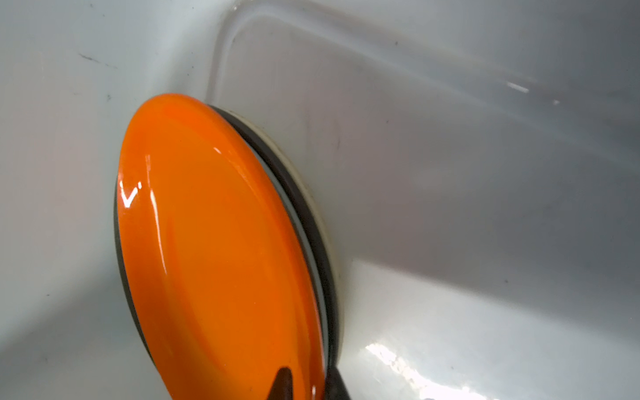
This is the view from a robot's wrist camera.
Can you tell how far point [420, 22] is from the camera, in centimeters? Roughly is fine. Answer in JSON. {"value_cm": 9}
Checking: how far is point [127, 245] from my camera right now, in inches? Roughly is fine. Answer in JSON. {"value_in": 6}
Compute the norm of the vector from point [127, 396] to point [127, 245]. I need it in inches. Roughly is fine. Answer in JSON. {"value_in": 4}
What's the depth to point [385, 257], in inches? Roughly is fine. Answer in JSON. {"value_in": 4}
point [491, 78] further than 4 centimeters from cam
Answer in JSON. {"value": true}
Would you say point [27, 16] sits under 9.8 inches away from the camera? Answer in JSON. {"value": true}
